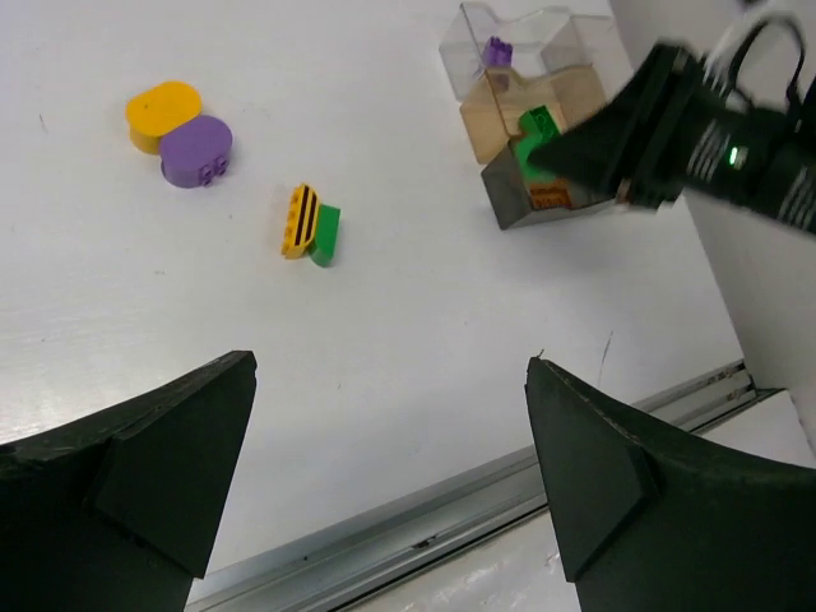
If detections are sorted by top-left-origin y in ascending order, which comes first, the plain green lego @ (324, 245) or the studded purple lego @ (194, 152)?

the studded purple lego

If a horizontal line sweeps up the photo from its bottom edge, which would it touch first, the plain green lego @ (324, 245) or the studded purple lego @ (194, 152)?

the plain green lego

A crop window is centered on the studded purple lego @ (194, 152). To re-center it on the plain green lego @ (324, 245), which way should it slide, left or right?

right

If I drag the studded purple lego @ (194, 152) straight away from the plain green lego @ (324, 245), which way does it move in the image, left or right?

left

